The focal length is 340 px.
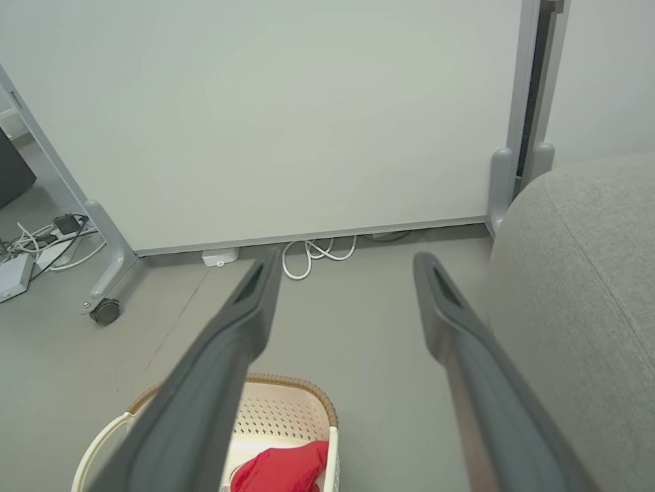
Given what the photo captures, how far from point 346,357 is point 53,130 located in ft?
2.558

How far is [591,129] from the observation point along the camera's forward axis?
601mm

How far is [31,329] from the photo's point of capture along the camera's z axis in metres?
0.895

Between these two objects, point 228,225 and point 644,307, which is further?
point 228,225

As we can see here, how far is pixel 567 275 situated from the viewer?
11.02 inches

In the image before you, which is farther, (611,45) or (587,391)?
(611,45)

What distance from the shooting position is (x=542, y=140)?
2.063 feet

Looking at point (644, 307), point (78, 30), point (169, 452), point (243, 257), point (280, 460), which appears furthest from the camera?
point (243, 257)

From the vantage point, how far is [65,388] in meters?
0.716

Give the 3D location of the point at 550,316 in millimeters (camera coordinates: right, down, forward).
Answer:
(203, 65, 289)

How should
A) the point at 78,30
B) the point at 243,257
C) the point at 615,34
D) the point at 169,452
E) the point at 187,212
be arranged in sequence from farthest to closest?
the point at 243,257 → the point at 187,212 → the point at 78,30 → the point at 615,34 → the point at 169,452

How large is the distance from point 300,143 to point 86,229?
1009mm

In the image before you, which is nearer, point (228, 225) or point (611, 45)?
point (611, 45)

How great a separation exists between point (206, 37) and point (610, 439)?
2.424ft

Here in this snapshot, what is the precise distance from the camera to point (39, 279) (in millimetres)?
1083

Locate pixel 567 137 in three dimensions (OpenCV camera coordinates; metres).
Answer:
(0.473, -0.215, 0.618)

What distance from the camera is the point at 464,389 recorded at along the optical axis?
0.217ft

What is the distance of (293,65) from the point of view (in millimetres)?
597

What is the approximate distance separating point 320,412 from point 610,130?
731 millimetres

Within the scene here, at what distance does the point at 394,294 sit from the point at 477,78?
453 millimetres

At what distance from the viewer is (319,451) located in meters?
0.458

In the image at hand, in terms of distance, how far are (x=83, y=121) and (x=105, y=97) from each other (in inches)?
3.37

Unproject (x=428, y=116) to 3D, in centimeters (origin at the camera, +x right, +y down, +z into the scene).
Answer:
(19.2, -24.8, 62.4)
